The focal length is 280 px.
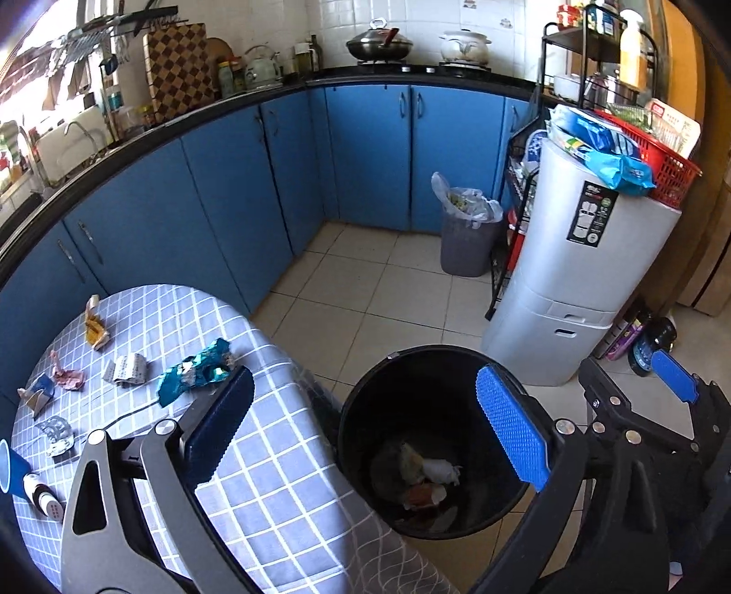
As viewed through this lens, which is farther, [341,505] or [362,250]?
[362,250]

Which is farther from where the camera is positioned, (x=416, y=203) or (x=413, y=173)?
(x=416, y=203)

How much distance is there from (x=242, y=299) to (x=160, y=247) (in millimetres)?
428

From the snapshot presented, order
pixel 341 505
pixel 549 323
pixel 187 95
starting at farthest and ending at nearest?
pixel 187 95 > pixel 549 323 > pixel 341 505

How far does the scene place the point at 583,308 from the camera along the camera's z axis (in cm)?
55.2

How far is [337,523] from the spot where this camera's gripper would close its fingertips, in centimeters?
12.7

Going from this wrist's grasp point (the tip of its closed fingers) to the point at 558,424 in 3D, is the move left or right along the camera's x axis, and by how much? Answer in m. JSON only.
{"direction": "right", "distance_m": 0.059}

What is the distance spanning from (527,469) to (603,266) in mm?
628

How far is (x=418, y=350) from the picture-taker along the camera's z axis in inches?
12.63

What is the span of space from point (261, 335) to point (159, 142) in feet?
2.024

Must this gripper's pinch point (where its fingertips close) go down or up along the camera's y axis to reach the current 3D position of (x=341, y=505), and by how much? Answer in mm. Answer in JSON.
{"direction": "down", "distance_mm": 114}

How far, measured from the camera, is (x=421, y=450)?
0.431 m

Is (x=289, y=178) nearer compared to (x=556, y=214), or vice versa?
(x=556, y=214)

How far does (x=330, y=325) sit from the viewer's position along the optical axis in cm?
104.9

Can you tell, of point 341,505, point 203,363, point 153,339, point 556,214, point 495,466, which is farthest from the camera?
point 556,214

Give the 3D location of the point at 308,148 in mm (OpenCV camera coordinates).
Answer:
(-254, -669, 1151)

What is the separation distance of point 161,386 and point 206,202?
682 millimetres

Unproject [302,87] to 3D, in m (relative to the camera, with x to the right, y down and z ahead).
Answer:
(-0.267, -0.889, 0.956)

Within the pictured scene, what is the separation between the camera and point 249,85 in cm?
104.3

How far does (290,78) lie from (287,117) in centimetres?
53.2

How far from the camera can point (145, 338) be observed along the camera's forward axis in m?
0.265

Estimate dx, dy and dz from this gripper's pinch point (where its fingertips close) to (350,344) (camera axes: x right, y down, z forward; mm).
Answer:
(-48, 141, 853)

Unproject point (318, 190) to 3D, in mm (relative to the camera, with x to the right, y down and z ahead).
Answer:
(-232, -525, 1343)

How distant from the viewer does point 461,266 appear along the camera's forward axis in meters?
1.155

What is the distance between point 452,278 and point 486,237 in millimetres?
249

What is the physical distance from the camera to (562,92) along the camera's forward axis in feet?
1.788

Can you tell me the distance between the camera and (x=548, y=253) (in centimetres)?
51.8
